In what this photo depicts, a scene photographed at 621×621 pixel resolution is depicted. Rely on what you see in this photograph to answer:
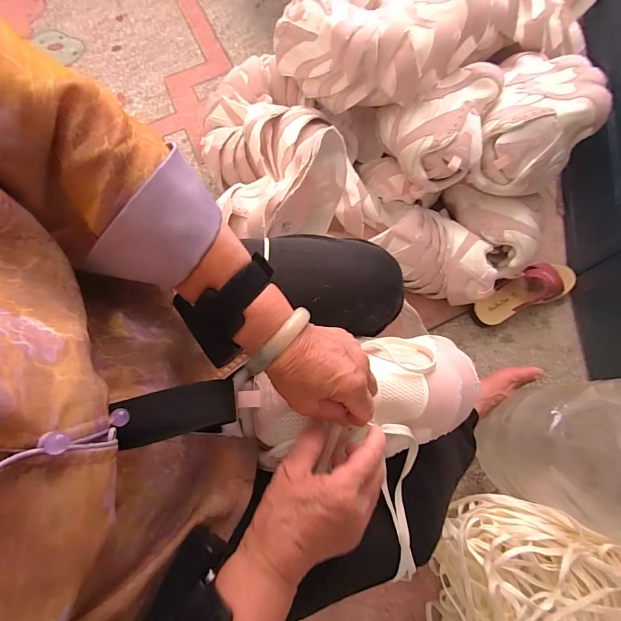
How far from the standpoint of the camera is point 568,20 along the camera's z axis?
2.338 ft

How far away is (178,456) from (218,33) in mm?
1146

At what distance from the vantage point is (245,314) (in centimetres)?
26.4

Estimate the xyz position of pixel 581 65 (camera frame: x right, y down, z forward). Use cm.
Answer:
(46.4, -41.8, 63.7)

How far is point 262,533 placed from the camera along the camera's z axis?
0.259 metres

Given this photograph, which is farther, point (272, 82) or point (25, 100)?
point (272, 82)

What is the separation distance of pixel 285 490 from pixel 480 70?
0.720m

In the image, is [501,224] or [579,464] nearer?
[579,464]

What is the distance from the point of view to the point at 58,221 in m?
0.254

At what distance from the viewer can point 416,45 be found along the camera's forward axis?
23.53 inches

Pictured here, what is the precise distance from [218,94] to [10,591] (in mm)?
888

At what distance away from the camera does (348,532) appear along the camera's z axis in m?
0.270

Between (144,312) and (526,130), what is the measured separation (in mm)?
652

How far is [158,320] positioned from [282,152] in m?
0.500

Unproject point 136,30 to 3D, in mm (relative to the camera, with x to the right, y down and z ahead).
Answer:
(-479, -770, 1025)

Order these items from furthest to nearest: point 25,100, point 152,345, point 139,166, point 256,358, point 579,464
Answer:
point 579,464 → point 152,345 → point 256,358 → point 139,166 → point 25,100

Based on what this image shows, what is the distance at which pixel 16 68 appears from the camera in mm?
184

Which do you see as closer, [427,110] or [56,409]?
[56,409]

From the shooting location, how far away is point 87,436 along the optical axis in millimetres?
188

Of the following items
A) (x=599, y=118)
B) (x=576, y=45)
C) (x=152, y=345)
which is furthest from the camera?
(x=576, y=45)

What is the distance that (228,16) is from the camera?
1028mm

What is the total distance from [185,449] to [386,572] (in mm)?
249

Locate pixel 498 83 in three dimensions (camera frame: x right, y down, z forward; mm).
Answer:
(322, -389, 638)
